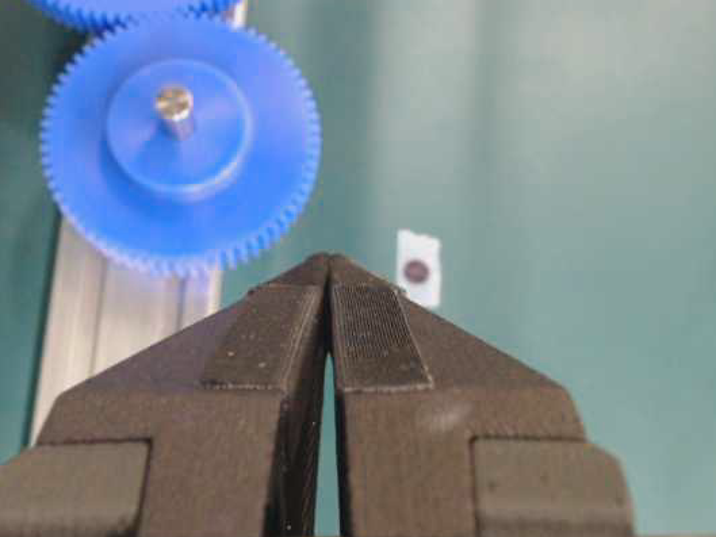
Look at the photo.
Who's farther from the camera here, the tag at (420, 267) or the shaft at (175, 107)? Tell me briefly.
Farther: the tag
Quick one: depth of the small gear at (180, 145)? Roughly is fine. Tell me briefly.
Looks like 28 centimetres.
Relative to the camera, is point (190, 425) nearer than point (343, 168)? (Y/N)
Y
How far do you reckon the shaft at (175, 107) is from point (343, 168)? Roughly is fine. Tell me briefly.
Somewhere around 10 centimetres.
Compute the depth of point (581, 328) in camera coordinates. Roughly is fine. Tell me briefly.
Approximately 36 centimetres.
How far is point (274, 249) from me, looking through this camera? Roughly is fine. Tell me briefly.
Roughly 35 centimetres.
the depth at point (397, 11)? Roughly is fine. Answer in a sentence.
The depth is 38 centimetres.
